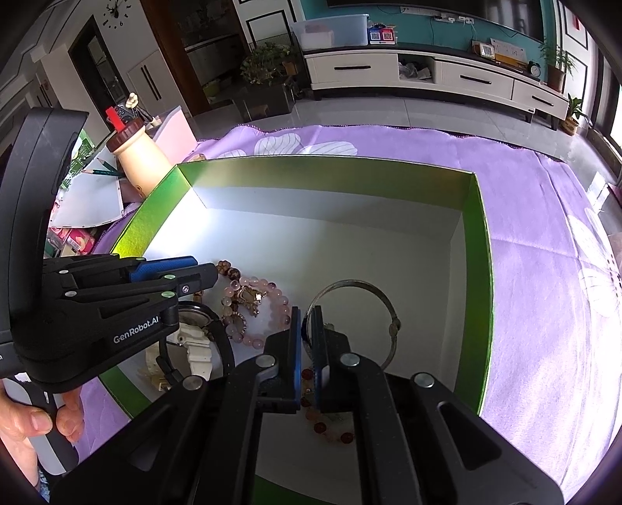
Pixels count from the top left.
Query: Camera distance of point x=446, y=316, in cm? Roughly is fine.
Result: 15 centimetres
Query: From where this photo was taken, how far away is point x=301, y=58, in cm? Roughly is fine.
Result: 125 centimetres
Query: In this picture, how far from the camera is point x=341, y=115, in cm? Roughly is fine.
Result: 126 centimetres
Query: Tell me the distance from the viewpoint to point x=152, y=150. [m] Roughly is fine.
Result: 0.26 metres
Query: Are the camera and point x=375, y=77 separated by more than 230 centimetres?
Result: nope
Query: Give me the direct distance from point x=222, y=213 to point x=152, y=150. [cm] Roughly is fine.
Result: 15 centimetres
